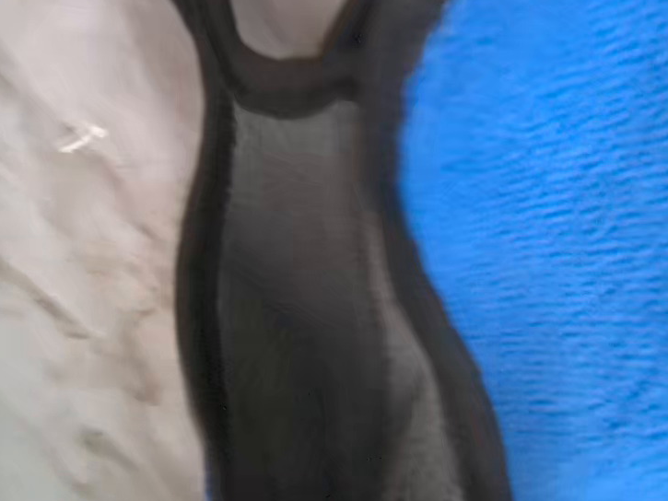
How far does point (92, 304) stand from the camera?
0.168 meters

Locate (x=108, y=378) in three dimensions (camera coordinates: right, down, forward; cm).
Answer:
(-6.3, 3.4, 17.5)

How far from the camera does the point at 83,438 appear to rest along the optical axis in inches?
7.42

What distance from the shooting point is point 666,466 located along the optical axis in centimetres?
9.2

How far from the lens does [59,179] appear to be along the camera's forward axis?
0.157 m

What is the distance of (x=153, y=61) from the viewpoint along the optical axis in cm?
13.5

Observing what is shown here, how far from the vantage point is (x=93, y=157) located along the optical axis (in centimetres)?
15.1

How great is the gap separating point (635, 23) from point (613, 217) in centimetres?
2.5

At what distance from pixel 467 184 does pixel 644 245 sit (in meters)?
0.027

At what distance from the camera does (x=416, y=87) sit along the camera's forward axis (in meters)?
0.100

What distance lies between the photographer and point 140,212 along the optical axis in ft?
0.495

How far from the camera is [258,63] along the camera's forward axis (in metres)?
0.122

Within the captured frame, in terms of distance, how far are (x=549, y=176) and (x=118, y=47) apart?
0.320 feet

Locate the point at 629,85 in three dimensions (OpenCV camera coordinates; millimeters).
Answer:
(41, -21, 85)

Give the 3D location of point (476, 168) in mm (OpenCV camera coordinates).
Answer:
(22, -12, 96)
